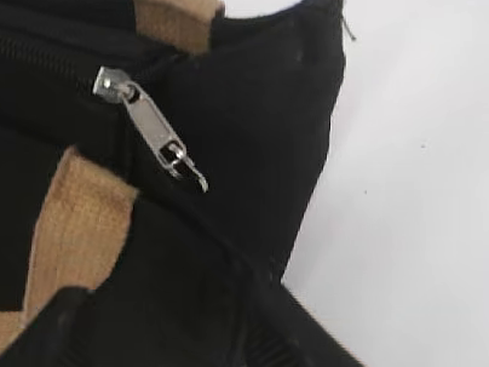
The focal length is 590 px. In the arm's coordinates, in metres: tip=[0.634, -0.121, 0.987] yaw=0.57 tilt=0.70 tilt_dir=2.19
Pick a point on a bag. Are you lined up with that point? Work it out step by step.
Bag: at (74, 171)
Where the gripper would land if it went straight down: (181, 360)
Error right in the image ≈ -0.024 m
Error up in the image ≈ 0.042 m
Image right, in the arm's axes = (cos(yaw), sin(yaw)) = (cos(0.57), sin(0.57)) = (0.842, 0.540)
Image up, in the arm's axes = (-sin(yaw), cos(yaw)) = (-0.540, 0.842)
Move = error right × image right + error up × image up = -0.024 × (0.842, 0.540) + 0.042 × (-0.540, 0.842) = (-0.043, 0.022) m
Target = tip + move = (0.634, -0.121) + (-0.043, 0.022) = (0.591, -0.099) m
Length of the move = √((-0.043)² + 0.022²) = 0.048 m
Lined up (within 0.02 m)? 0.048 ≥ 0.02, so no
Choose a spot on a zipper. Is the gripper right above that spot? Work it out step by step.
Zipper: at (115, 86)
Where the gripper would land if it went straight down: (181, 360)
Error right in the image ≈ -0.013 m
Error up in the image ≈ 0.061 m
Image right, in the arm's axes = (cos(yaw), sin(yaw)) = (cos(0.57), sin(0.57)) = (0.842, 0.540)
Image up, in the arm's axes = (-sin(yaw), cos(yaw)) = (-0.540, 0.842)
Move = error right × image right + error up × image up = -0.013 × (0.842, 0.540) + 0.061 × (-0.540, 0.842) = (-0.044, 0.044) m
Target = tip + move = (0.634, -0.121) + (-0.044, 0.044) = (0.590, -0.077) m
Length of the move = √((-0.044)² + 0.044²) = 0.062 m
Lined up (within 0.02 m)? 0.062 ≥ 0.02, so no
